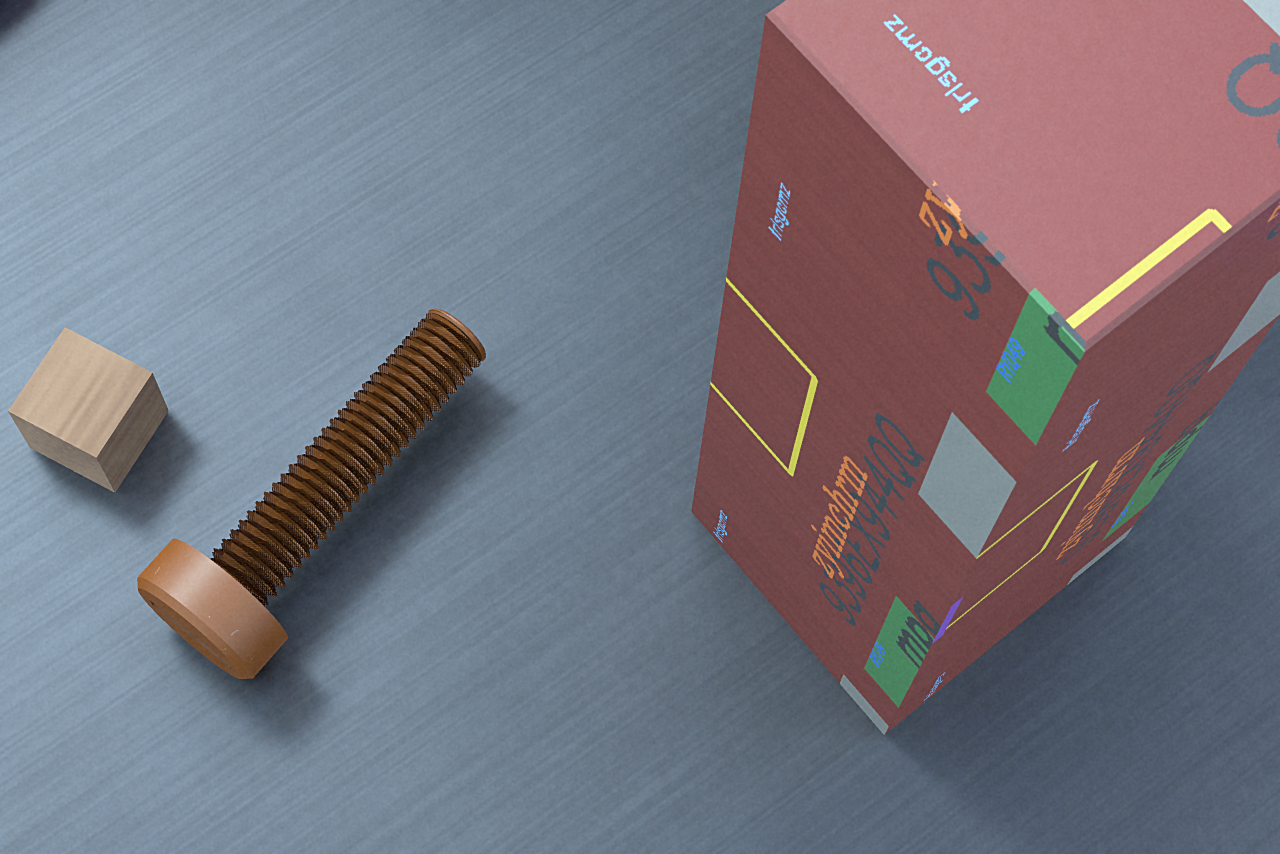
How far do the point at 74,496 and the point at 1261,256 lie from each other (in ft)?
0.872

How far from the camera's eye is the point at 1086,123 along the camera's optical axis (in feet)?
1.000

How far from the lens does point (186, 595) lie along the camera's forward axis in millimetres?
456

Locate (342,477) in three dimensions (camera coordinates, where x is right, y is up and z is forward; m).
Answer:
(-0.060, -0.010, 0.475)

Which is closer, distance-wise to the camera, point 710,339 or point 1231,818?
point 1231,818

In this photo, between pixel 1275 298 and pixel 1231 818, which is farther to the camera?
pixel 1231 818

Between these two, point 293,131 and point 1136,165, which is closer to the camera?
point 1136,165

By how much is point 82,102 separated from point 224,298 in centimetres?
5.9

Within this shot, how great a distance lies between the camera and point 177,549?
1.517 feet

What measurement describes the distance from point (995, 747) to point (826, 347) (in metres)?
0.143

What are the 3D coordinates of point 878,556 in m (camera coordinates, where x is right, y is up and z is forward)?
(0.042, -0.023, 0.411)

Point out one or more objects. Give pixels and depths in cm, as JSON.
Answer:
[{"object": "block", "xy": [89, 409], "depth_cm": 47.9}, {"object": "bolt", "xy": [306, 503], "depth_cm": 47.3}]

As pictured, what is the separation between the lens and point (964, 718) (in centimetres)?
48.2

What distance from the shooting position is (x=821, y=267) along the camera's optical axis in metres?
0.349

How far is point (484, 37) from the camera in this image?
1.760 ft

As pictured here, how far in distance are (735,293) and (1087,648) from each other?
144 millimetres

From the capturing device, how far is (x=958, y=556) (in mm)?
378

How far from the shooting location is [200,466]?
497 millimetres
